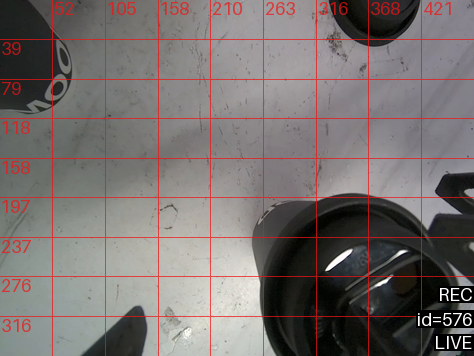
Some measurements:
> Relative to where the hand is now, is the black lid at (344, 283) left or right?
Right
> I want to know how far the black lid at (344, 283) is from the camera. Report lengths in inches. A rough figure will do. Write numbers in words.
Four inches
